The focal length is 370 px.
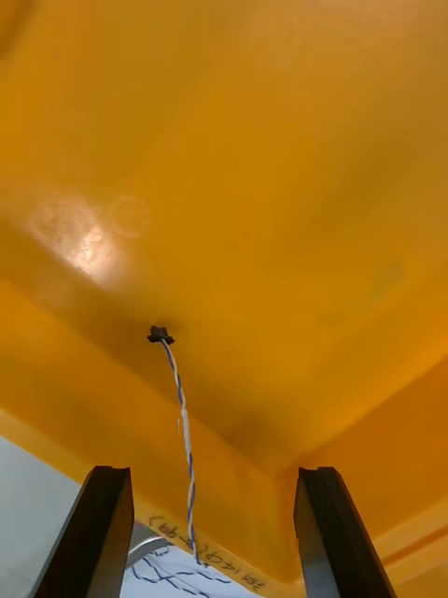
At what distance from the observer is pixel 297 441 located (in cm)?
24.0

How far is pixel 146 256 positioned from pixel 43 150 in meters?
0.069

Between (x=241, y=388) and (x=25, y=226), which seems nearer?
(x=25, y=226)

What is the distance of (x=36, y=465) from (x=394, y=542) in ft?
0.764

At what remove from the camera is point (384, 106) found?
0.522ft

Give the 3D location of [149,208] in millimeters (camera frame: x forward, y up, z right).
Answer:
(182, 44, -33)

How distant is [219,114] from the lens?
16.4cm

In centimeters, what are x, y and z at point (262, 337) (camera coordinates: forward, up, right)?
(20.9, -2.2, 2.6)

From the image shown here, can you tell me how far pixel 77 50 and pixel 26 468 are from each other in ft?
0.873

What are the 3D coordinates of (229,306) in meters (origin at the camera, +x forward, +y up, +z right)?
(0.202, -0.005, 0.007)

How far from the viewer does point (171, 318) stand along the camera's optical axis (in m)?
0.207

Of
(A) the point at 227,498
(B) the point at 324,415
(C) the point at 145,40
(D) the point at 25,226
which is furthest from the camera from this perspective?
(B) the point at 324,415

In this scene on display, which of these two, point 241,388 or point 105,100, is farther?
point 241,388

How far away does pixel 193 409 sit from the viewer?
0.766 feet

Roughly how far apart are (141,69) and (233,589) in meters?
0.378

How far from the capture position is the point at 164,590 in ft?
1.026

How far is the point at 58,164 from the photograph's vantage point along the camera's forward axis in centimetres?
17.6

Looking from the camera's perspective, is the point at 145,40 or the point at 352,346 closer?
the point at 145,40

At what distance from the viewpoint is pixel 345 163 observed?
0.555 feet

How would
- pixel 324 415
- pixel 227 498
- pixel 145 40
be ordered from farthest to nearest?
pixel 324 415, pixel 227 498, pixel 145 40

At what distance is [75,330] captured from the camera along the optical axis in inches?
8.41

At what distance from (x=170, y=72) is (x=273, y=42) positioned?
0.148 ft

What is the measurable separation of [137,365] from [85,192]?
0.338ft
